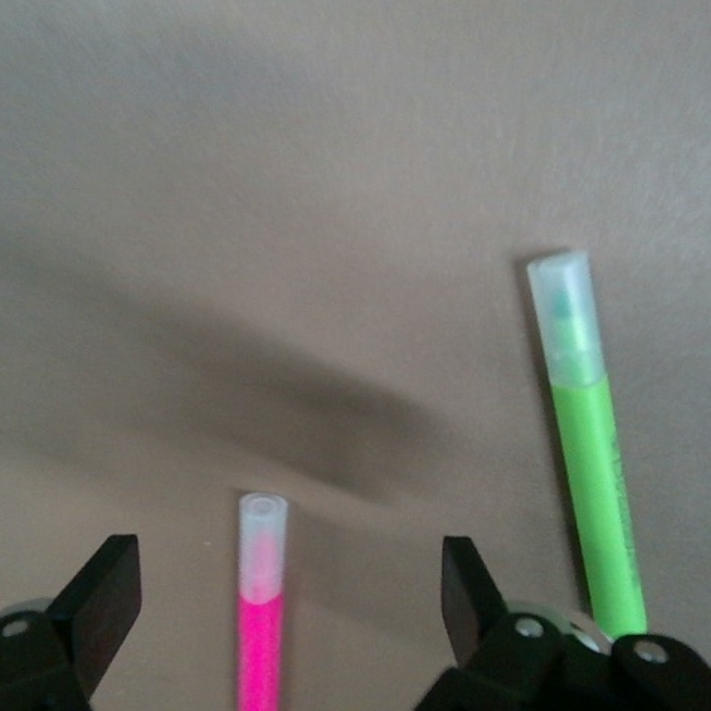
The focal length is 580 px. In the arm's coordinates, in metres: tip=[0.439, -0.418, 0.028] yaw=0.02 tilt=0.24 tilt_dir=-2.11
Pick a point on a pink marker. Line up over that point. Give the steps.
Pink marker: at (260, 510)
Where the gripper would land: (309, 512)
Gap right in the picture ≈ -0.016 m
Gap up in the picture ≈ 0.001 m
Picture right, in the arm's axes = (cos(yaw), sin(yaw)) = (cos(0.02), sin(0.02)) = (1.000, 0.020)
Picture up, in the arm's axes = (-sin(yaw), cos(yaw)) = (-0.020, 1.000)
Move = gap right × picture right + gap up × picture up = -0.016 × (1.000, 0.020) + 0.001 × (-0.020, 1.000) = (-0.016, 0.001) m
Goal = tip + move = (0.439, -0.418) + (-0.016, 0.001) = (0.423, -0.417) m
Distance to move = √((-0.016)² + 0.001²) = 0.016 m
Lined up before moving (within 0.02 m)? 0.016 < 0.02, so yes
